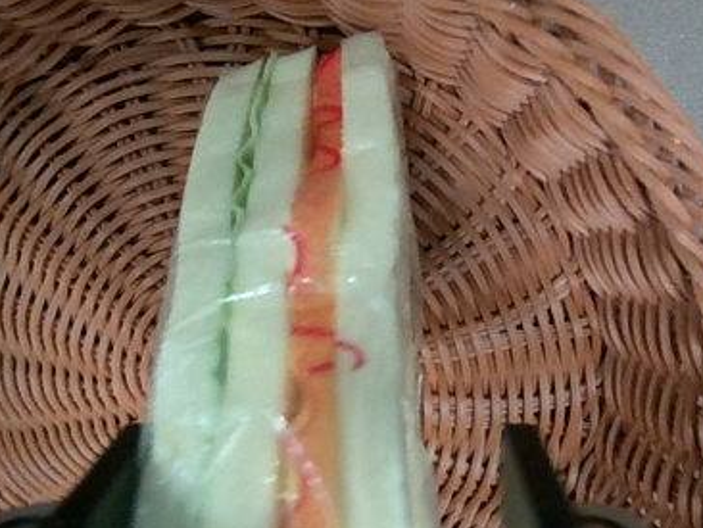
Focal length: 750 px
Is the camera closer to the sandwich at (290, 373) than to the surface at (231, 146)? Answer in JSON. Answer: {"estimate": true}
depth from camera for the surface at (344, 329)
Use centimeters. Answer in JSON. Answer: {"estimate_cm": 14.5}
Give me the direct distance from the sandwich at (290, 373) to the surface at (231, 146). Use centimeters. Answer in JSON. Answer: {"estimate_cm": 6.1}
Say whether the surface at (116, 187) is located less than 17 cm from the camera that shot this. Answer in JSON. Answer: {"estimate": false}
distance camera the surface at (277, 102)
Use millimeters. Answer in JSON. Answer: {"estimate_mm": 180}
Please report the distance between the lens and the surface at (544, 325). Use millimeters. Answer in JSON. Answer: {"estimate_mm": 215}
